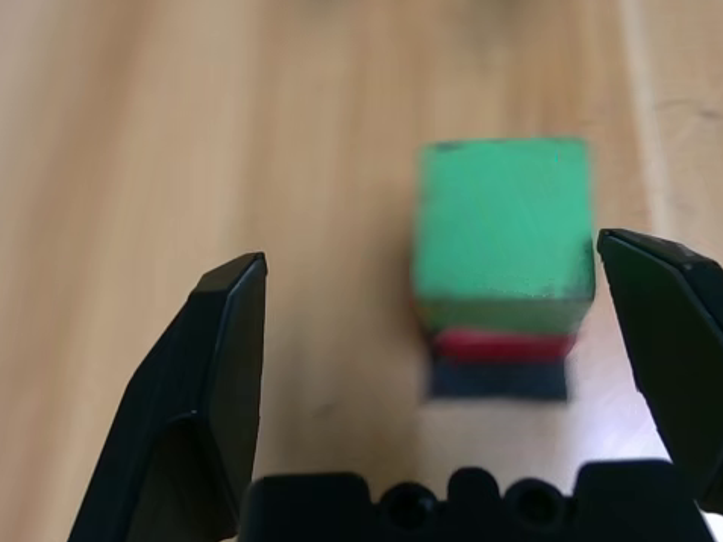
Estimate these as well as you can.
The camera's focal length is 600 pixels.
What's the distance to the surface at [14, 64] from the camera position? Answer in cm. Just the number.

26.8

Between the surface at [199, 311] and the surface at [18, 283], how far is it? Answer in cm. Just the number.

18.0

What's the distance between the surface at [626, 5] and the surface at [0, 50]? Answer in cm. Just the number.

28.0

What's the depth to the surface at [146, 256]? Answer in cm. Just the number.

23.4

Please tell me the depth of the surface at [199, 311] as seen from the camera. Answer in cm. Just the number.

9.5

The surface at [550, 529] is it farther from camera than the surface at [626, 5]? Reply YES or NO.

NO

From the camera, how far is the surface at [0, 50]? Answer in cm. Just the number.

27.1

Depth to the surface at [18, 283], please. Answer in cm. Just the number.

23.7

